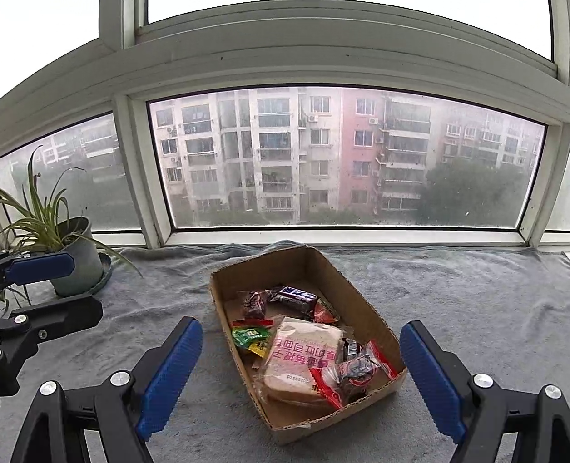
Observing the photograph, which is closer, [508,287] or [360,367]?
[360,367]

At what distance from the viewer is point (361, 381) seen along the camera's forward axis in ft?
0.775

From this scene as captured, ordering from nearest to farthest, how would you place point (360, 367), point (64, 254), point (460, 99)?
point (64, 254), point (360, 367), point (460, 99)

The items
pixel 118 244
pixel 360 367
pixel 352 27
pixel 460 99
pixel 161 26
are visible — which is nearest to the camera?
pixel 360 367

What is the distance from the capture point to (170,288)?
1.502 feet

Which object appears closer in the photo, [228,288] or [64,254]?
[64,254]

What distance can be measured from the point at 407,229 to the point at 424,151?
170 mm

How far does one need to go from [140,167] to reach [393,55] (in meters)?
0.464

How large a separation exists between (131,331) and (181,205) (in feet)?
0.913

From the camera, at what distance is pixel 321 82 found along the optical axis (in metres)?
0.399

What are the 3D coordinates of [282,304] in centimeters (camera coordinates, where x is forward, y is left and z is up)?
(40.8, 0.5, -10.8)

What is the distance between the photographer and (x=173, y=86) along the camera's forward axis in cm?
38.6

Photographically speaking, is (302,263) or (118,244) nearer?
(302,263)

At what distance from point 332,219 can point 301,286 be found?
0.555 ft

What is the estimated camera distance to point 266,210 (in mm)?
551

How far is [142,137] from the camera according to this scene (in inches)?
17.56

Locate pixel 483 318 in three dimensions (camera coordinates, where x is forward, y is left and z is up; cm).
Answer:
(35.0, -31.6, -13.6)

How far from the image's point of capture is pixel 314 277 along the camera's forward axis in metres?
0.446

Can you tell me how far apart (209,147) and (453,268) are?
51.1cm

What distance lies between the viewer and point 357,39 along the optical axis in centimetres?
31.6

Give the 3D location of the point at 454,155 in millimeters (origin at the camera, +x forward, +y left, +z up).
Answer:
(460, -325, 152)

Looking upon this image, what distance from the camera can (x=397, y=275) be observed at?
459 millimetres

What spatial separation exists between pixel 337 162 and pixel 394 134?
0.386ft
